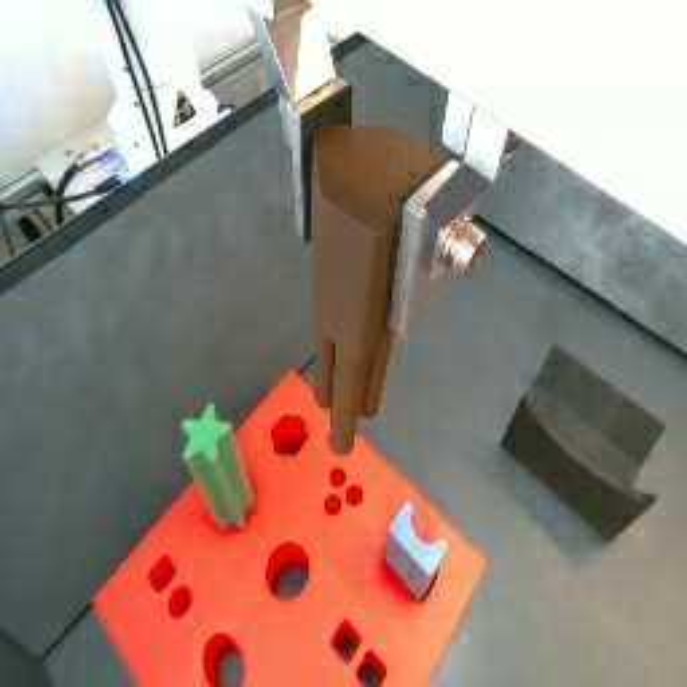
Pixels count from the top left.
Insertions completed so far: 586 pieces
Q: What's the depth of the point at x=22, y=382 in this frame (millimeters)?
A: Roughly 345 millimeters.
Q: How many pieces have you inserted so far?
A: I have inserted 586 pieces so far.
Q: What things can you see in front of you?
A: I see a brown pronged piece held in my gripper, a red board with holes, a green peg, a light blue piece and a dark grey curved block inside a grey bin.
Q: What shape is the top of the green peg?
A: A star
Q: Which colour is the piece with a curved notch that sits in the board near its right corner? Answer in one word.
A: Blue
